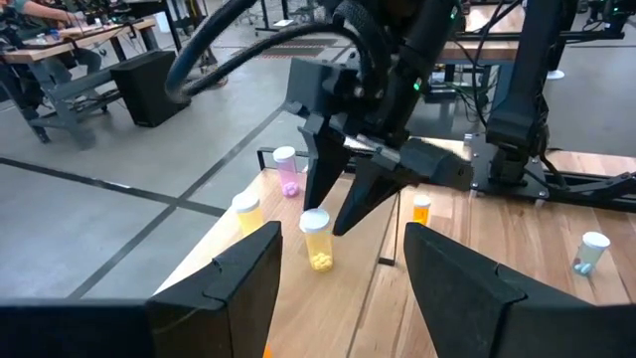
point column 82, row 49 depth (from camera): 10 feet.
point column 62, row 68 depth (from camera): 9 feet.
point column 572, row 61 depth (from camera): 11 feet.
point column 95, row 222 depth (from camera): 6 feet.
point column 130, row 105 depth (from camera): 10 feet.
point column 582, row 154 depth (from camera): 2 feet.
